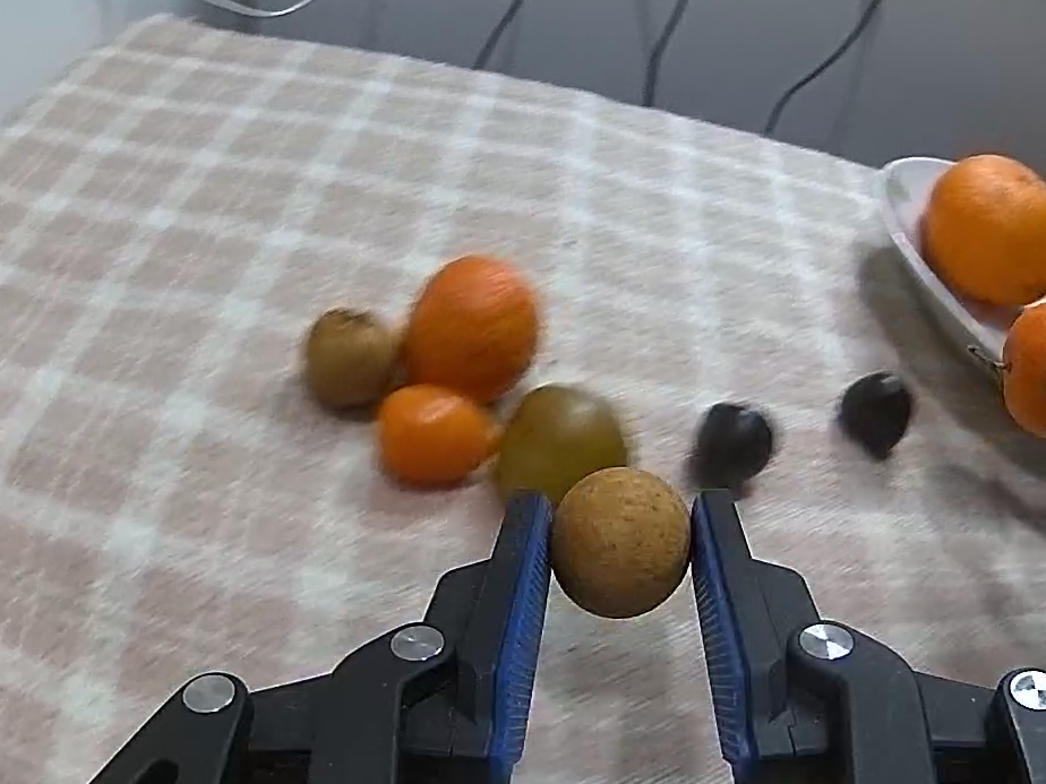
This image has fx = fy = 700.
To bring the tangerine at [433, 432] to the pink checked cloth at [181, 258], should the robot move it toward the left or the right side of the image?
A: left B: right
Answer:
A
With the pink checked cloth at [181, 258] as the fixed target, is the tangerine at [433, 432] moved down or up in the image?
A: down B: up
Answer:
B
Which way in the image, up or down, should the robot move the pink checked cloth at [181, 258] to put it at the small round brown fruit at [623, 542]?
A: down B: up
Answer:
A
Is the tangerine at [433, 432] less broad than 60mm?
A: No B: Yes
Answer:
B
